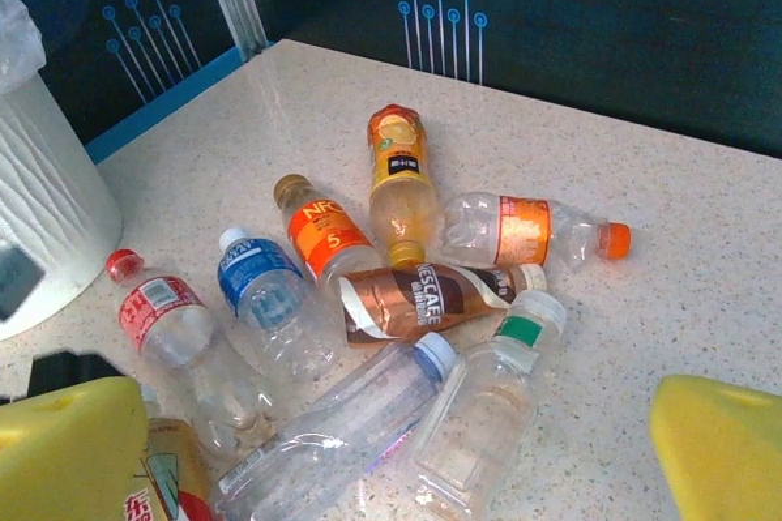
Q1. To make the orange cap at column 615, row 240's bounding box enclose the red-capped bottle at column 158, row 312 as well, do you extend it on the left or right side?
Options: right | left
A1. left

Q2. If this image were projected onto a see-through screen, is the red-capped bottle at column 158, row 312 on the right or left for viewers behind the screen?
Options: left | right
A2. right

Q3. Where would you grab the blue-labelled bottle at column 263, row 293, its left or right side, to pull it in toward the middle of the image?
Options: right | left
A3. right

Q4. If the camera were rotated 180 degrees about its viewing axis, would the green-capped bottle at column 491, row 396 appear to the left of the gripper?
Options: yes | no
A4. yes

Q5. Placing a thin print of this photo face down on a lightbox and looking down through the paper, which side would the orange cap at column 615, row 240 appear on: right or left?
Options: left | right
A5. left

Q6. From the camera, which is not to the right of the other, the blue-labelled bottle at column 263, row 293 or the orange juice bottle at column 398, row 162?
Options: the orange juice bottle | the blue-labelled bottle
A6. the blue-labelled bottle

